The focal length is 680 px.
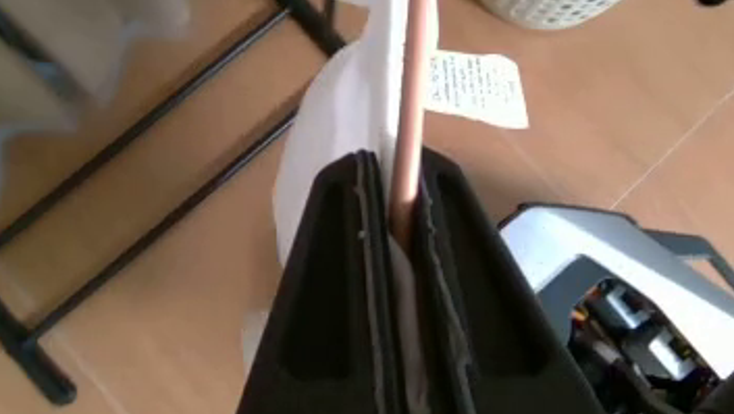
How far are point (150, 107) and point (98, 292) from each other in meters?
0.35

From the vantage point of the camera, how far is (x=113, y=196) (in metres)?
1.21

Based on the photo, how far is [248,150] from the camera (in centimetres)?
123.3

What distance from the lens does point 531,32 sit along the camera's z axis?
1.36 metres

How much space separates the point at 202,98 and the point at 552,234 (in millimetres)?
675

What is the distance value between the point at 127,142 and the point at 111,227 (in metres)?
0.16

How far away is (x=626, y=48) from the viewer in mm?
1377

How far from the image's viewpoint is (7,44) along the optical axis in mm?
931

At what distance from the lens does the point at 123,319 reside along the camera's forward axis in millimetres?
1173

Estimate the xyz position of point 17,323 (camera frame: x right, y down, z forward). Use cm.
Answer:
(-60.8, 20.3, 114.3)

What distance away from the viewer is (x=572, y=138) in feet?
4.39

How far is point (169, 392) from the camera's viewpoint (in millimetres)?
1158

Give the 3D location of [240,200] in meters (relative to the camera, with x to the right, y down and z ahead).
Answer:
(-0.234, -0.012, 1.229)

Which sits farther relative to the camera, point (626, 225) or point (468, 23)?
point (468, 23)

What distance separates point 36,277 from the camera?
1.17 meters

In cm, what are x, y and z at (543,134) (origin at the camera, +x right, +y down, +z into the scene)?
(34.1, -14.2, 133.4)

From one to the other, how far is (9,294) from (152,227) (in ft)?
0.90

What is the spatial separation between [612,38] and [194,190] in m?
0.88

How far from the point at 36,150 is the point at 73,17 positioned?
1.092 feet
